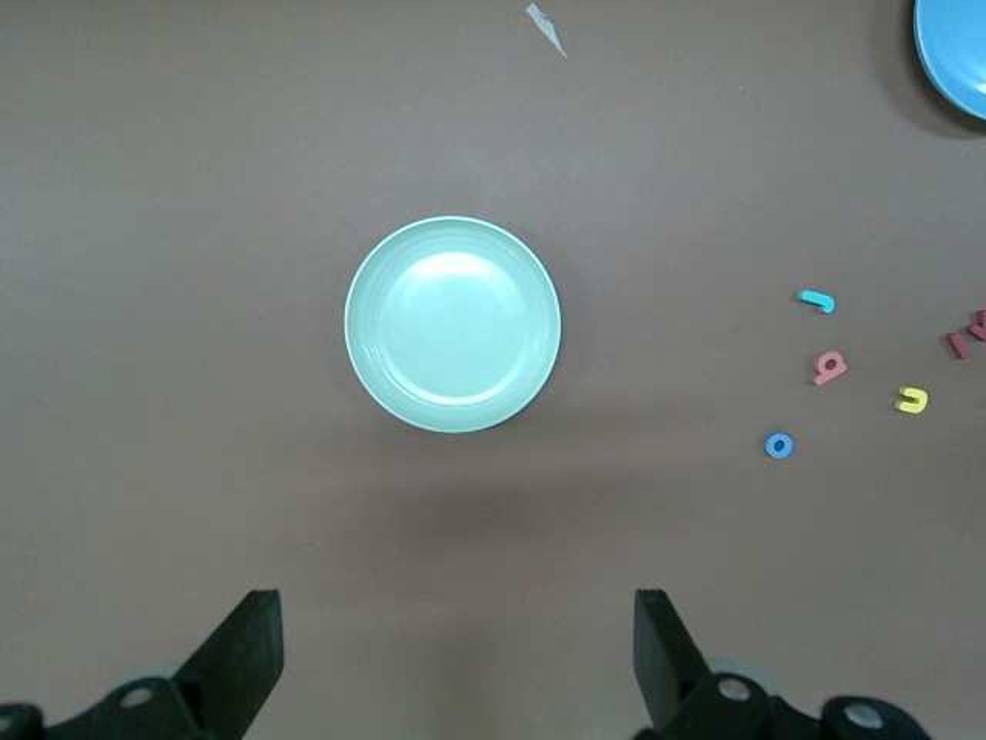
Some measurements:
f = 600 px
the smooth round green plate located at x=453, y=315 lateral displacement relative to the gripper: left 32mm
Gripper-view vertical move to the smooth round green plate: up
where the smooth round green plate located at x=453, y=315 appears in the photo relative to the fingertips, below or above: above
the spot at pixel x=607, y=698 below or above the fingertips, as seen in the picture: below
